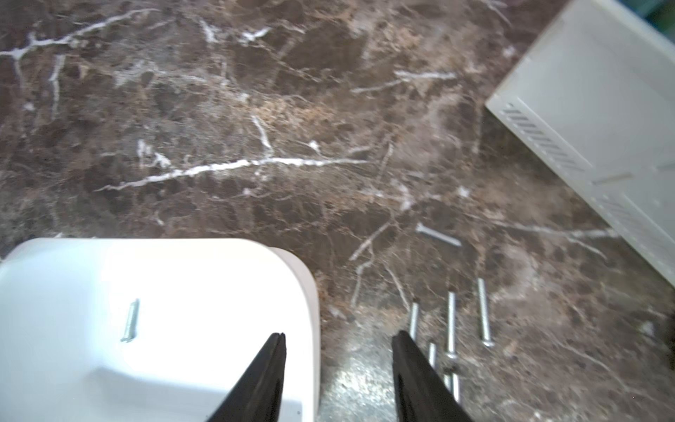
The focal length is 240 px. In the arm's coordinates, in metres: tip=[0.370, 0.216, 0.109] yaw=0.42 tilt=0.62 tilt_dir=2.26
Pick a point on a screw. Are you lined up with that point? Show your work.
Screw: at (488, 341)
Spot straight below the gripper: (358, 296)
Offset right in the image ≈ 0.091 m
Offset up in the image ≈ -0.024 m
Image right, in the arm's axes = (cos(yaw), sin(yaw)) = (cos(0.42), sin(0.42)) = (0.913, 0.408)
Image up, in the arm's axes = (-sin(yaw), cos(yaw)) = (-0.408, 0.913)
Move = offset right × image right + offset up × image up = 0.091 × (0.913, 0.408) + (-0.024) × (-0.408, 0.913) = (0.093, 0.015) m
Goal = tip + move = (0.370, 0.216) + (0.093, 0.015) = (0.463, 0.231) m
Length of the move = √(0.093² + 0.015²) = 0.094 m
Lined up (within 0.02 m)? 0.094 ≥ 0.02, so no
